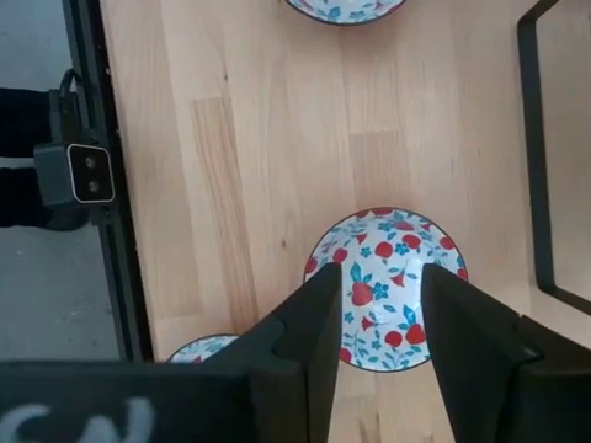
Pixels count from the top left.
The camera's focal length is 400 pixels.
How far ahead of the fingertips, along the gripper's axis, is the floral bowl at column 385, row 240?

About 20.3 cm along the axis.

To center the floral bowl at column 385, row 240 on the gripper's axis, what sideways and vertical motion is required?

It's 2.2 cm to the right and 7.4 cm down.

